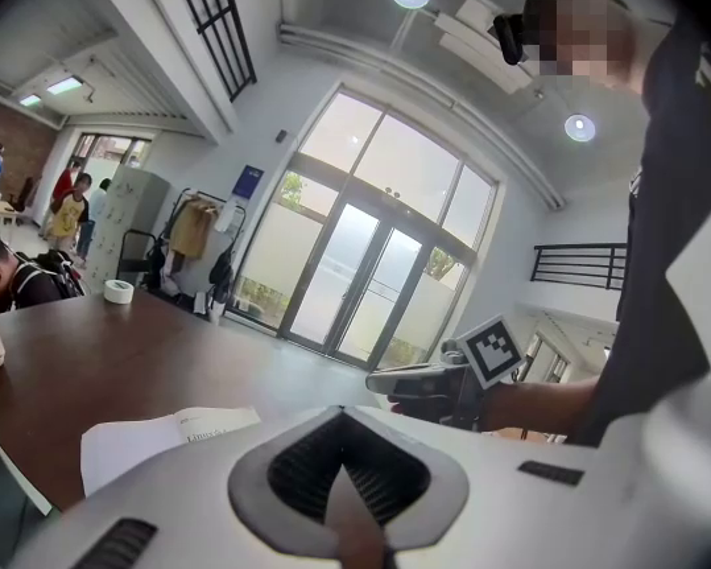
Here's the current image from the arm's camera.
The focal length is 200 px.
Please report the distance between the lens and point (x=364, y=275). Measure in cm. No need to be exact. That's 314 cm.
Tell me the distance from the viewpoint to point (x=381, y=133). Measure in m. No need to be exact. I'd estimate 3.12 m.
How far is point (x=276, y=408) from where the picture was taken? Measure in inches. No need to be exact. Point (x=276, y=408) sits about 17 in away.
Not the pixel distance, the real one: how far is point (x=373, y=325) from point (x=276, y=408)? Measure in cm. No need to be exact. roughly 283 cm
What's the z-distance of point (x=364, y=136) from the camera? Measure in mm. That's 3061 mm.
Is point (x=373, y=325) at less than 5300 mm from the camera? Yes.
